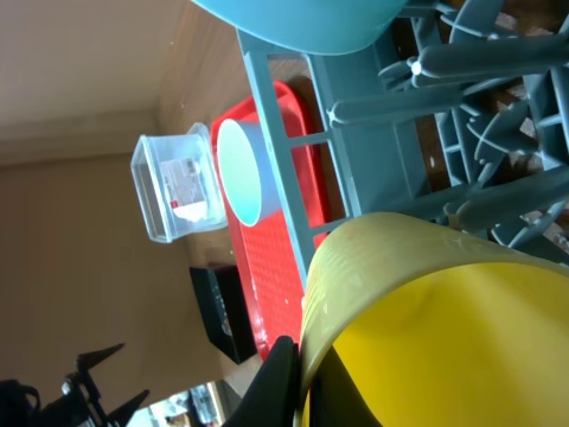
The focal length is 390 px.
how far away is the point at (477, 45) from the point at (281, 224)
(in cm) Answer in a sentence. The distance from the point at (281, 224) to the point at (477, 45) is 35.5 cm.
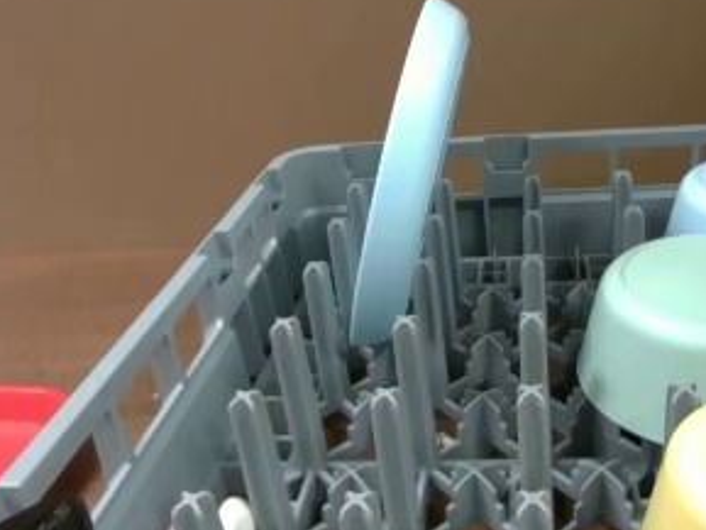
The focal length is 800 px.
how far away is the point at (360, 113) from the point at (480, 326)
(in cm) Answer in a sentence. The distance from the point at (480, 326) to the point at (360, 113) is 22.3 cm.
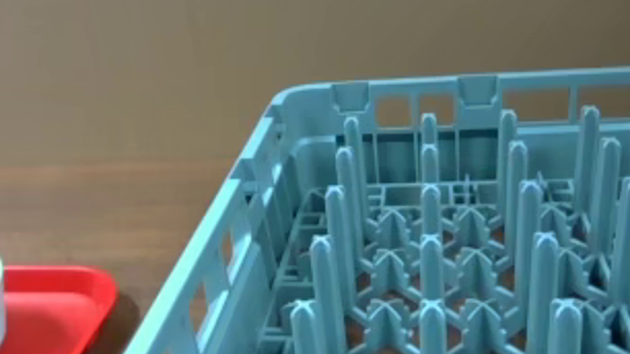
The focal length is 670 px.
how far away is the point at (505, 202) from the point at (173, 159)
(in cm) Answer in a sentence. The distance from the point at (173, 159) to the point at (505, 202) is 35.3 cm.
